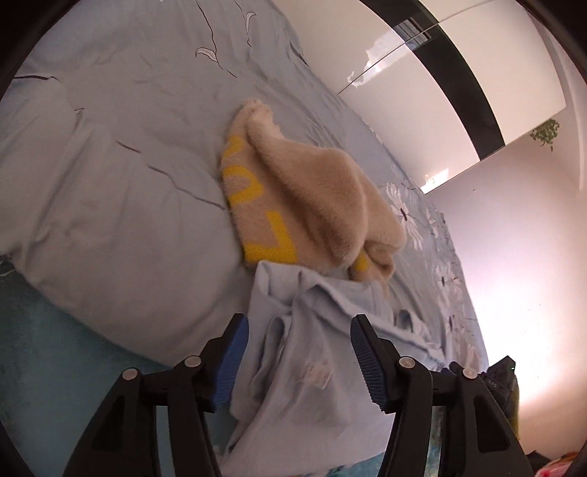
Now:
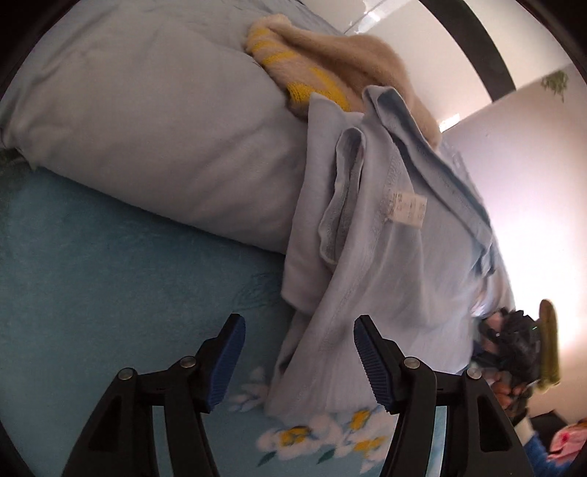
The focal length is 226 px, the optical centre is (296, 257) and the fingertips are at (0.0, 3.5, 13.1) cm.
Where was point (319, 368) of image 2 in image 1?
[251, 456]
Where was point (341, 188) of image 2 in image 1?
[267, 362]
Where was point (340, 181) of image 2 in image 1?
[267, 358]
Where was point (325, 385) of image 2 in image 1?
[255, 465]
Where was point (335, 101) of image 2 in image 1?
[282, 262]
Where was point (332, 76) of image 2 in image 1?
[288, 218]
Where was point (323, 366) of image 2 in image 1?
[254, 455]
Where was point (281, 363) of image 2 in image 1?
[230, 446]
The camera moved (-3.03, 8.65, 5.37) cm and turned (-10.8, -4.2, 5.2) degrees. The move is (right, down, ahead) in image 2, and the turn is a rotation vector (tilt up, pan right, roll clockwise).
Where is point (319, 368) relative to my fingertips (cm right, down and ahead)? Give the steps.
Match in image 1: (251, 456)
Lens distortion: too large to triangulate
Estimated depth ≈ 11.3 cm
Right of the camera ≈ 1.3 cm
Down from the camera ≈ 6.1 cm
From the fingertips = (right, down, depth) - fingertips = (1.3, 6.1, 11.3) - (0.0, 3.5, 13.1) = (1.3, 2.6, -1.8) cm
Between the fingers? no
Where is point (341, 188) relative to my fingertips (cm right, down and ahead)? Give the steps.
Match in image 1: (267, 362)
Lens distortion: too large to triangulate
Estimated depth ≈ 11.3 cm
Right of the camera ≈ 2.4 cm
Down from the camera ≈ -3.7 cm
From the fingertips = (right, down, depth) - fingertips = (2.4, -3.7, 11.3) - (0.0, 3.5, 13.1) = (2.4, -7.2, -1.8) cm
Between the fingers? no
